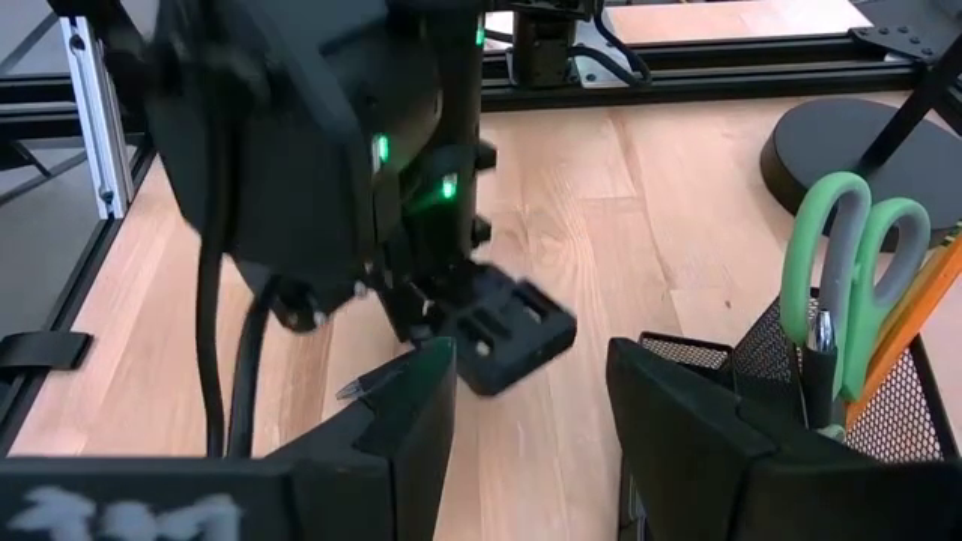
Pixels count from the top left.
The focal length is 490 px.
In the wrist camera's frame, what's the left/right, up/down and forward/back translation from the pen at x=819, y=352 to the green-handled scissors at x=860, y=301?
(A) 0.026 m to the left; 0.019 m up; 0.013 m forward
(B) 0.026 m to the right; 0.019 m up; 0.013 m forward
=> B
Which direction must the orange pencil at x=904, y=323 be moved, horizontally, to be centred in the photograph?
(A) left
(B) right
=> A
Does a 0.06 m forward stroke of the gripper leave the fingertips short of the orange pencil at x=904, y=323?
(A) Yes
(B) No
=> A
